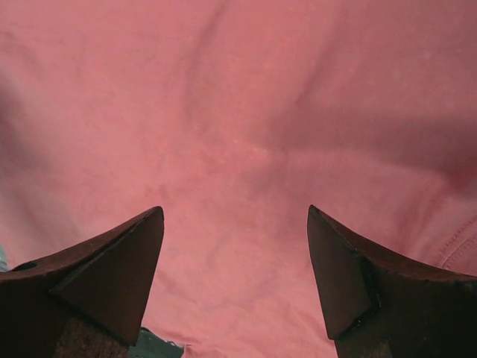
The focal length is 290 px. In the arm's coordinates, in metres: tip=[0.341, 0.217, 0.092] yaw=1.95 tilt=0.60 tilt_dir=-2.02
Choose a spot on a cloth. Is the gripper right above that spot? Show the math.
Cloth: at (232, 115)
Going straight down, the gripper lands at: (284, 160)
Error right in the image ≈ -0.041 m
Error up in the image ≈ 0.030 m
Image right, in the arm's axes = (cos(yaw), sin(yaw)) = (cos(1.95), sin(1.95)) = (-0.370, 0.929)
Image up, in the arm's axes = (-sin(yaw), cos(yaw)) = (-0.929, -0.370)
Move = error right × image right + error up × image up = -0.041 × (-0.370, 0.929) + 0.030 × (-0.929, -0.370) = (-0.013, -0.049) m
Target = tip + move = (0.341, 0.217) + (-0.013, -0.049) = (0.328, 0.168) m
Distance to move = √((-0.013)² + (-0.049)²) = 0.051 m
Lined up (within 0.02 m)? 0.051 ≥ 0.02, so no
